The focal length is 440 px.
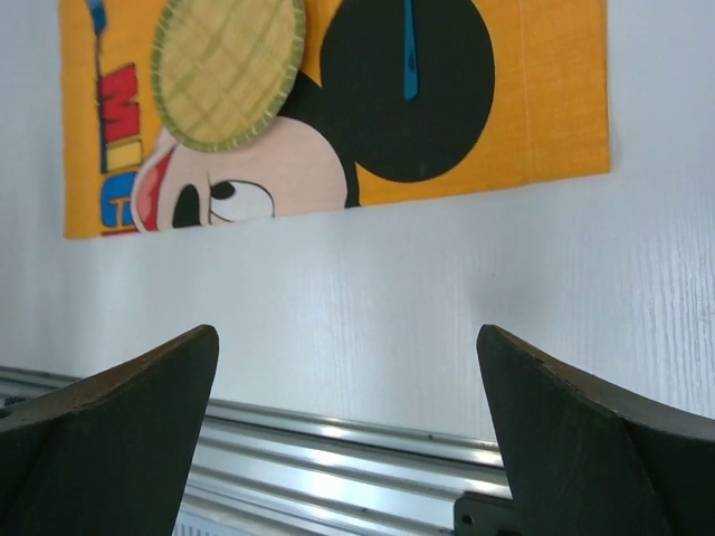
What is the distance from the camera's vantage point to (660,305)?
0.253 m

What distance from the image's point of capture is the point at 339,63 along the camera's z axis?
0.345 metres

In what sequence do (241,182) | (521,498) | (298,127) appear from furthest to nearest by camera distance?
(241,182)
(298,127)
(521,498)

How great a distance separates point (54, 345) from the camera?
54.5 cm

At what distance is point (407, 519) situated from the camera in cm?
32.8

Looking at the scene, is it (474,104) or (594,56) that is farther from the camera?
(474,104)

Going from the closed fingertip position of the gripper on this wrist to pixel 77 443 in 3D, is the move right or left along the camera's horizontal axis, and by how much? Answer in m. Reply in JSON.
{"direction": "left", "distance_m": 0.044}

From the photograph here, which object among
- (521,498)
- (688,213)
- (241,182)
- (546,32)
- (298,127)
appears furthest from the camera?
(241,182)

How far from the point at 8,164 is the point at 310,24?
494 millimetres

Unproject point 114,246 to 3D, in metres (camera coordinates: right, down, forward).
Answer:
(-0.270, -0.028, 0.483)

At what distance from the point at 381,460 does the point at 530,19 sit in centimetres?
32.9

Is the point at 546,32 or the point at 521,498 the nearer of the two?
the point at 521,498

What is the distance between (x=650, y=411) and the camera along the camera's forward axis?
79 millimetres

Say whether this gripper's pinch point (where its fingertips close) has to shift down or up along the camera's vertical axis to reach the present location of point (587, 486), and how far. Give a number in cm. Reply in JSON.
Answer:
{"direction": "down", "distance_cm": 2.0}

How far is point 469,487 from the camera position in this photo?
1.007 ft

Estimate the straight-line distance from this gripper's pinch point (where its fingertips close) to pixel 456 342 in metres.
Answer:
0.179

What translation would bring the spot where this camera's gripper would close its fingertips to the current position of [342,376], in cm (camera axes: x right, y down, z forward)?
(-0.8, 6.5, 20.4)

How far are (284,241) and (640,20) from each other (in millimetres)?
286

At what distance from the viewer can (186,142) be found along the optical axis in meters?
0.400

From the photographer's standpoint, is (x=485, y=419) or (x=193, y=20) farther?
(x=193, y=20)

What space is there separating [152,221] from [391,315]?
10.95 inches

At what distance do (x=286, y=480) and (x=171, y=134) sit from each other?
332 millimetres

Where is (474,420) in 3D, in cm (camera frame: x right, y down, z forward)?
(8.2, 10.4, 30.6)

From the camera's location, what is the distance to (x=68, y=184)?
519 mm

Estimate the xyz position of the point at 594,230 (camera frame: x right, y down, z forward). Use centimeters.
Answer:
(14.6, -2.5, 26.7)

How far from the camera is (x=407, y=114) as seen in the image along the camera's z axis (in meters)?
0.320

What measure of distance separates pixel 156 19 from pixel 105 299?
11.99 inches
